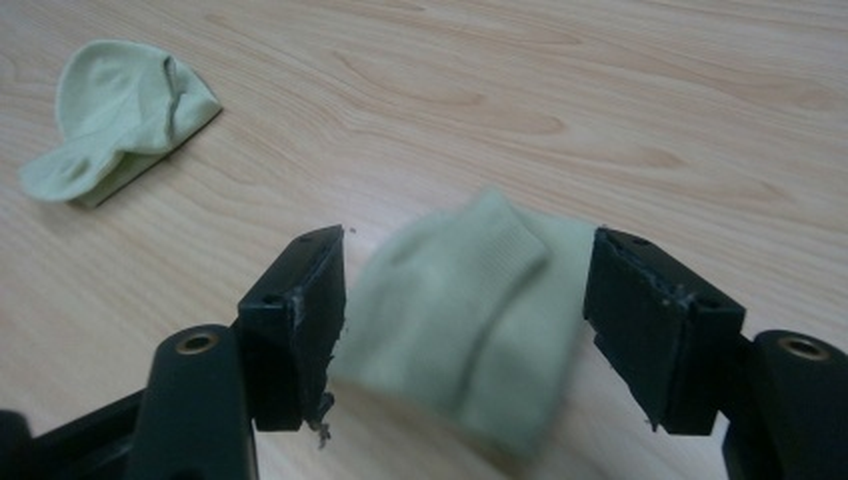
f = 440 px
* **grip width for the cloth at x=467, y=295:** 7 cm
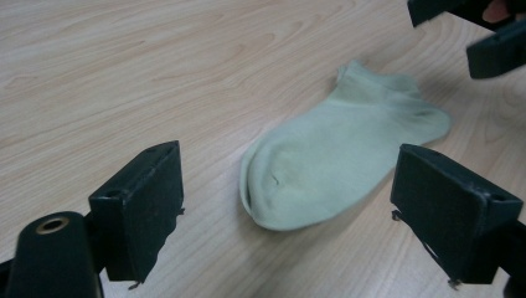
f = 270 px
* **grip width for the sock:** 7 cm
